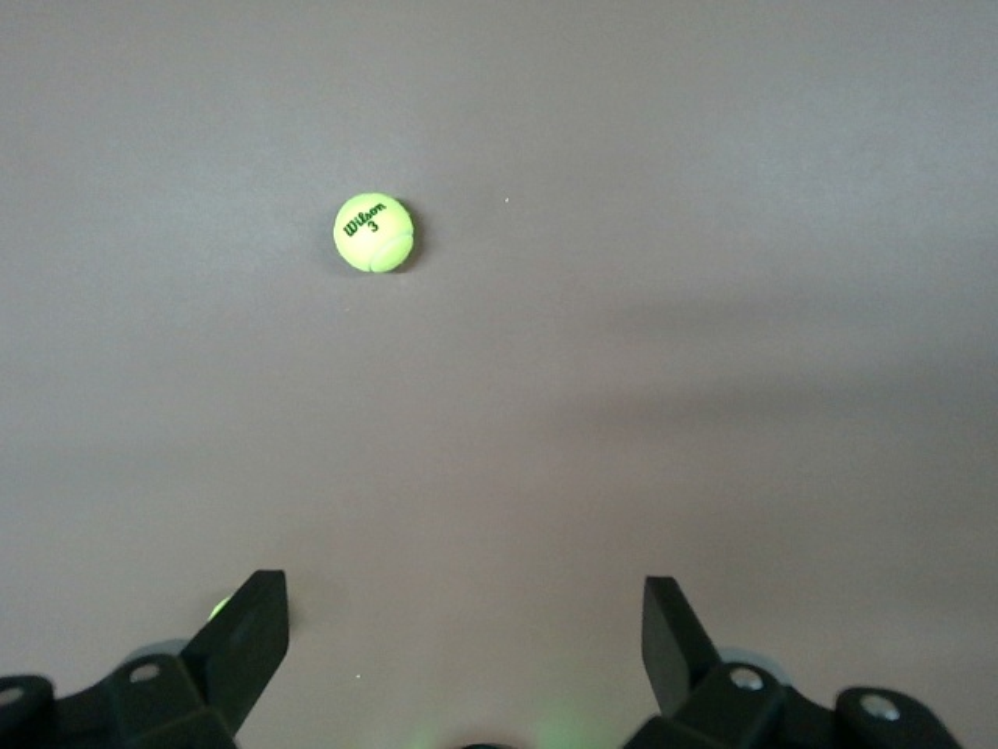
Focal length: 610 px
Q: Which way is the ball at [371, 227] from the fingertips, left or right, and how far?
A: left by 10.2 cm
Q: Where is the ball at [371, 227] vertically relative to where my hand is pointing, in the wrist camera image?
A: up by 16.1 cm
